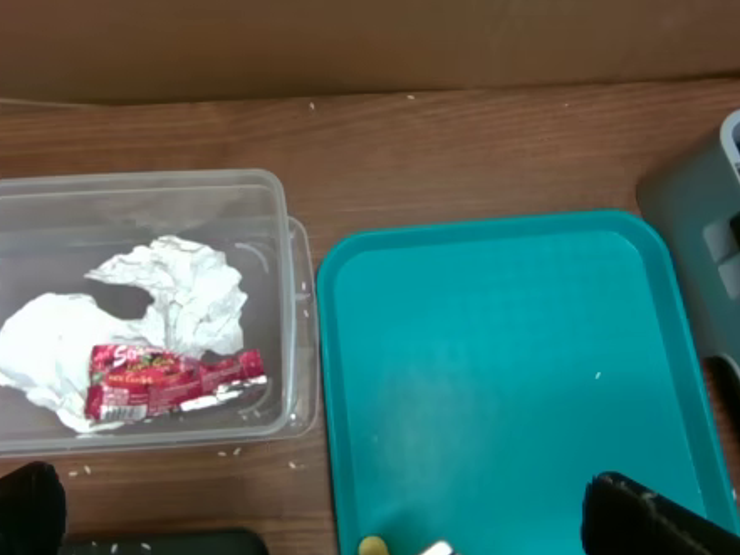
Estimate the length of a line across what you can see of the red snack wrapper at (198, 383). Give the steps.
True size ≈ 12.8 cm
Edge pixels: (91, 383), (259, 383)
Size in the image = 259 − 91 = 168 px
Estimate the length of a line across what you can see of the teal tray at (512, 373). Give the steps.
True size ≈ 30.6 cm
Edge pixels: (329, 427), (706, 395)
Size in the image = √((706 − 329)² + (427 − 395)²) = 378 px
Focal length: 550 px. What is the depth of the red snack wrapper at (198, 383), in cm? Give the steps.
Depth = focal length × true size / size in the image = 550 × 12.8 / 168 = 41.9 cm
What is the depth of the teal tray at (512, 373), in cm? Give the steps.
Depth = focal length × true size / size in the image = 550 × 30.6 / 378 = 44.5 cm
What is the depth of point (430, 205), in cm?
49.4
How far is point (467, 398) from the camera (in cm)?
44.7
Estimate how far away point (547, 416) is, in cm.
44.3
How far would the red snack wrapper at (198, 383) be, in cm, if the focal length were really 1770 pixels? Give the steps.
Depth = focal length × true size / size in the image = 1770 × 12.8 / 168 = 134.9 cm
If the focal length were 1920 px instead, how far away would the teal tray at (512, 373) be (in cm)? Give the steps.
Depth = focal length × true size / size in the image = 1920 × 30.6 / 378 = 155.4 cm
